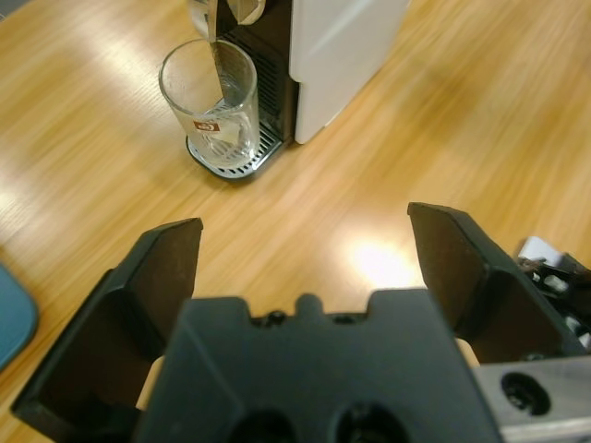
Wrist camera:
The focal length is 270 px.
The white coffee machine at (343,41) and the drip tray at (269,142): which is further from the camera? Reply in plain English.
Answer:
Ranking the white coffee machine at (343,41) and the drip tray at (269,142) by depth, the farther comes out as the drip tray.
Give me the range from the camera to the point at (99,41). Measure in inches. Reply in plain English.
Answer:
Along the camera's viewing axis, the point at (99,41) is 13.1 inches out.
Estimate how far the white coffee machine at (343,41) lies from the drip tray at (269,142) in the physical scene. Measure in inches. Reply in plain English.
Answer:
The Euclidean distance from the drip tray at (269,142) to the white coffee machine at (343,41) measures 4.4 inches.
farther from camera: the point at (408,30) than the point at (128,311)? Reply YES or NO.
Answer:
YES.
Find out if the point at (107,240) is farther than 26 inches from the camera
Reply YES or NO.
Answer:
NO.
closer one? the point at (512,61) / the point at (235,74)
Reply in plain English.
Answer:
Of the point at (512,61) and the point at (235,74), the one in front from the camera's view is the point at (235,74).
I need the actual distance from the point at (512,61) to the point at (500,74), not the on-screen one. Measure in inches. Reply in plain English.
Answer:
The point at (500,74) lies at a distance from the point at (512,61) of about 1.5 inches.
